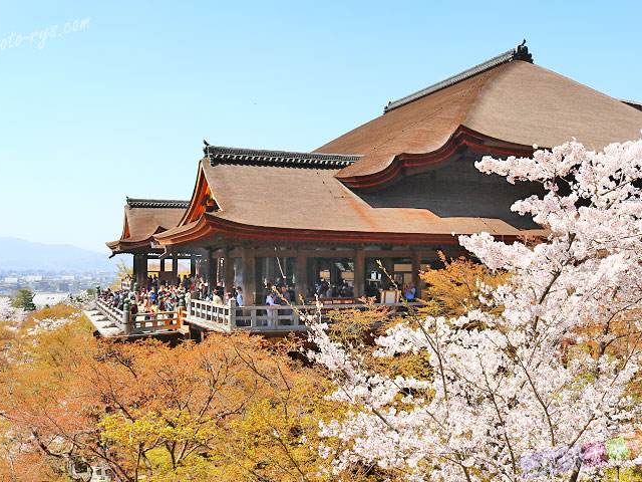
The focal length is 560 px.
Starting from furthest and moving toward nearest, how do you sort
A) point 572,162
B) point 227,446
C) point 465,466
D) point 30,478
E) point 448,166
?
point 448,166 > point 30,478 > point 227,446 > point 572,162 > point 465,466

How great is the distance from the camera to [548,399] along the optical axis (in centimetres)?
574

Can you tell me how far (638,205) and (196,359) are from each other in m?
10.1

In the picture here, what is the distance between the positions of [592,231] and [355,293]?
11.7 metres

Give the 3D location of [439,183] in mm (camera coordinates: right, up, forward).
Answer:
(4405, 2142, 20987)

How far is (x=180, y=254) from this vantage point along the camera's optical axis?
30.4m

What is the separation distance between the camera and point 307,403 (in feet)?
39.3

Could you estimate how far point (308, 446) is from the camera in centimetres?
1025

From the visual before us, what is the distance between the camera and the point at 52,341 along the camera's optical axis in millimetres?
26182

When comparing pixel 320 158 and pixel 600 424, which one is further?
pixel 320 158

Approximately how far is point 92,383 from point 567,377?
36.2 feet

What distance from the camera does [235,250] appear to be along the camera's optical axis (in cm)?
1761

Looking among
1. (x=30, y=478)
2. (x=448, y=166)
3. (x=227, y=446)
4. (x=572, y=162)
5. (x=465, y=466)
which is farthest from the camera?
(x=448, y=166)

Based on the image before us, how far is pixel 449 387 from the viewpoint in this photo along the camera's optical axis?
6036 mm

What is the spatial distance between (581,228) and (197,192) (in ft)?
54.0

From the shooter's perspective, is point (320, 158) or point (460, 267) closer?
point (460, 267)

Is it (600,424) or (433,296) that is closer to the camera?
(600,424)

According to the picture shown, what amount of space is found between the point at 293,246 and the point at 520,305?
11350 millimetres

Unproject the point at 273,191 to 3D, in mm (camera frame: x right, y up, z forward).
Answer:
(-1552, 1612, 18199)

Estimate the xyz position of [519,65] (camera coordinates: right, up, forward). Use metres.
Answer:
(10.03, 8.87, 28.75)

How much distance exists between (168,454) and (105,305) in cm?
1642

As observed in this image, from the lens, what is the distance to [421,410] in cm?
587

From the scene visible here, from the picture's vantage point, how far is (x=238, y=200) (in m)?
17.0
